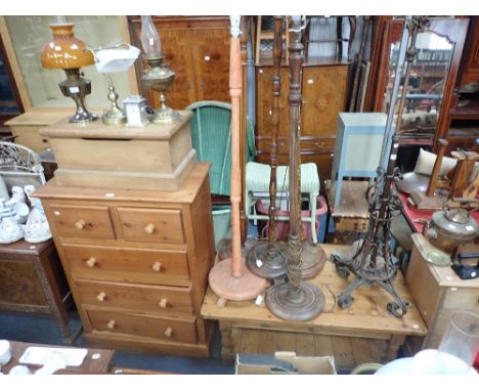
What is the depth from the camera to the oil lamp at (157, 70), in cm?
121.8
